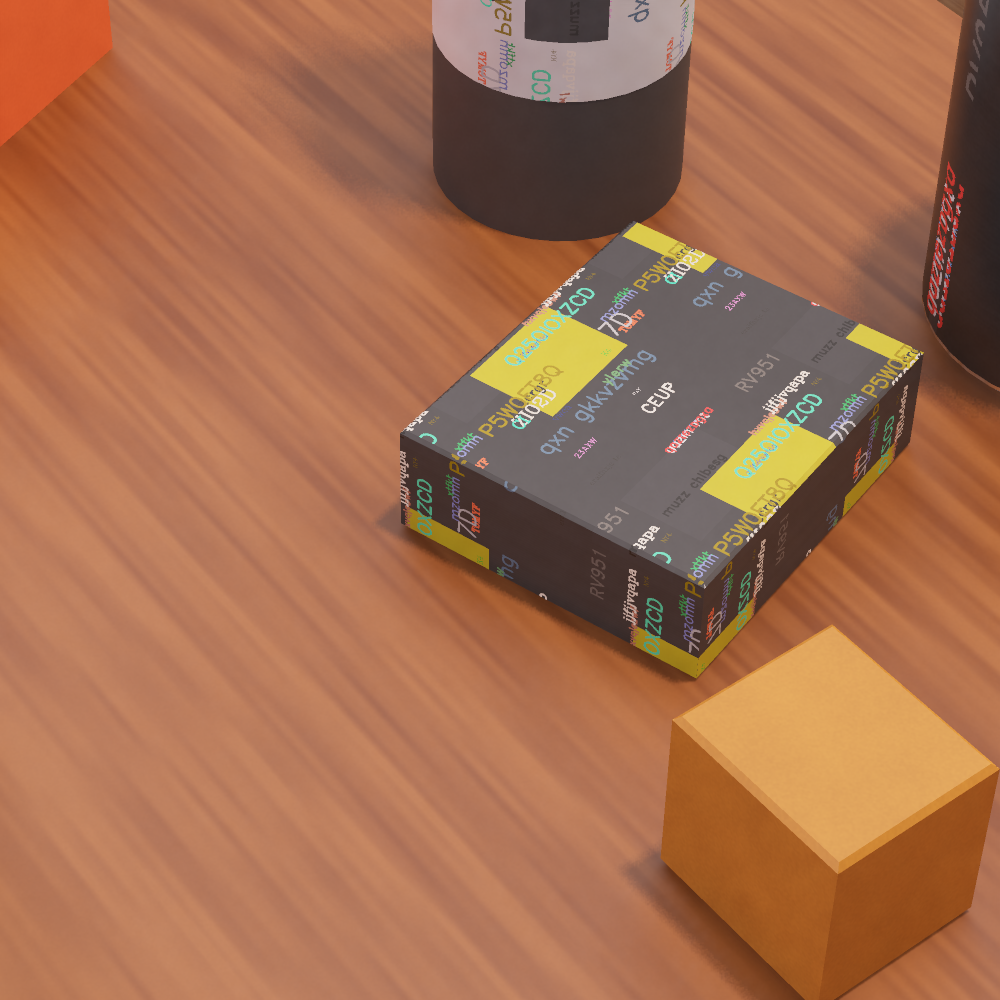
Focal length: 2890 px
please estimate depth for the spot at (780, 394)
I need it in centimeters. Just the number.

59.5

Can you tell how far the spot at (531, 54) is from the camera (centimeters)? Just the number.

63.6

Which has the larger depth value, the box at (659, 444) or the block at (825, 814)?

box

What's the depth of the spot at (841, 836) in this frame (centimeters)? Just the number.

49.4

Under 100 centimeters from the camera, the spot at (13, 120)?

Yep.

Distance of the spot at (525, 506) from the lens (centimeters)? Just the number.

57.5

